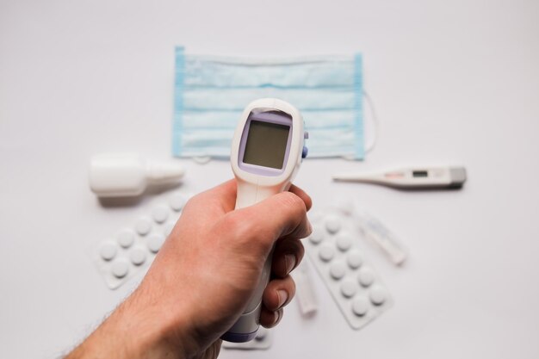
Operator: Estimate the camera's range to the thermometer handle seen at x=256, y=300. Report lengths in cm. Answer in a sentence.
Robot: From the viewpoint of this photo, the thermometer handle seen at x=256, y=300 is 32.2 centimeters away.
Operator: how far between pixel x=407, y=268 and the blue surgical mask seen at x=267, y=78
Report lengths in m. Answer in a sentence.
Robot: As the crow flies, pixel x=407, y=268 to the blue surgical mask seen at x=267, y=78 is 0.212 meters.
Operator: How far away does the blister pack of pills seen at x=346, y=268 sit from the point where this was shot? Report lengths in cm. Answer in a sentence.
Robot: The blister pack of pills seen at x=346, y=268 appears at a camera distance of 43.5 centimeters.
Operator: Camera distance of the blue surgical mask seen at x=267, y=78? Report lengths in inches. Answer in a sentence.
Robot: From the viewpoint of this photo, the blue surgical mask seen at x=267, y=78 is 17.9 inches away.
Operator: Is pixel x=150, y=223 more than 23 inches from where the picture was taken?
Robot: No
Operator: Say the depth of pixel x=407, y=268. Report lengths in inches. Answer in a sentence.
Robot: Relative to the camera, pixel x=407, y=268 sits at a depth of 17.1 inches.
